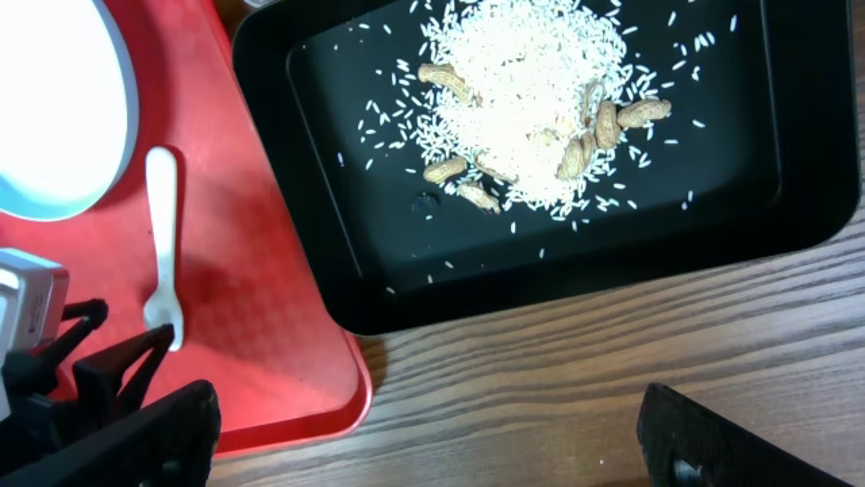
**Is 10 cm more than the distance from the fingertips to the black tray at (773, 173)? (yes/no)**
No.

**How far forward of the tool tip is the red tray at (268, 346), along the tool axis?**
19.0 cm.

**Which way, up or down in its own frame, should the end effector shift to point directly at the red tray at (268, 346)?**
Down.

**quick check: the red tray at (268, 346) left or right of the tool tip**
Left.

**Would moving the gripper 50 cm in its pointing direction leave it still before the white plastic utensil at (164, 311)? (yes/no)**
No.

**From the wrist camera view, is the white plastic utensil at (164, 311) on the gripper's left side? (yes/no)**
Yes.

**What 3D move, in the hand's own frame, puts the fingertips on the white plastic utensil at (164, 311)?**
Left: 19.9 cm, down: 11.2 cm and forward: 20.2 cm.

